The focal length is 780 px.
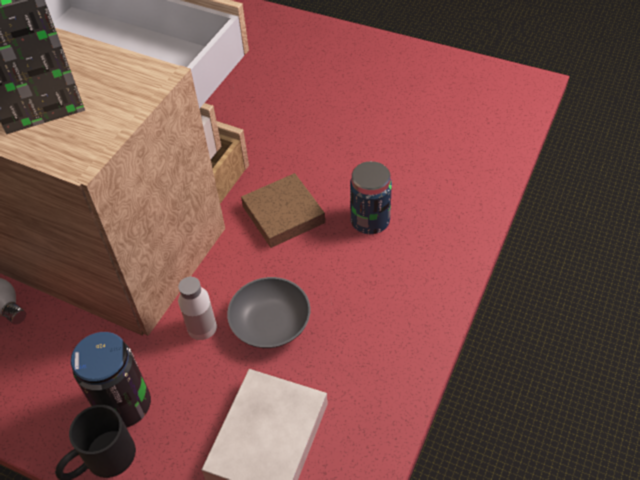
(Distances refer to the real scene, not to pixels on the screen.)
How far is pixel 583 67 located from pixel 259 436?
72.02 inches

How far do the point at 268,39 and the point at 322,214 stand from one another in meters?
0.503

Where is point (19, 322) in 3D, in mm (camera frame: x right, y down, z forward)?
(-449, 123, 1169)

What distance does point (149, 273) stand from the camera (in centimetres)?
111.1

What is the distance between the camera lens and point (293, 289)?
3.882 feet

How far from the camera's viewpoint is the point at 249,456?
3.317 feet

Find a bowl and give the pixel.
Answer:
[269, 312]

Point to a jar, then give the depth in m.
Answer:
[370, 197], 1.196 m

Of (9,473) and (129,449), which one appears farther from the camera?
(9,473)

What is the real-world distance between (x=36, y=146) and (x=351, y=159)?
1.919ft

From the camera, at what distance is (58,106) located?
966 mm

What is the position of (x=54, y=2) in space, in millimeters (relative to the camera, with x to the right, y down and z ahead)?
(-428, -383, 1261)

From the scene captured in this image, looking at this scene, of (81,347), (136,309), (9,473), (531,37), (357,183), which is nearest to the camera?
(81,347)

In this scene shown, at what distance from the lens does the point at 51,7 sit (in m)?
1.259

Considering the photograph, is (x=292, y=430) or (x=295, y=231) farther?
(x=295, y=231)

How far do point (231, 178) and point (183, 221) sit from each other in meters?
0.185

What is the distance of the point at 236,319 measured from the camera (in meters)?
1.163

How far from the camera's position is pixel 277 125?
1.438 metres

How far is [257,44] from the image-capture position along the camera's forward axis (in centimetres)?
158.6
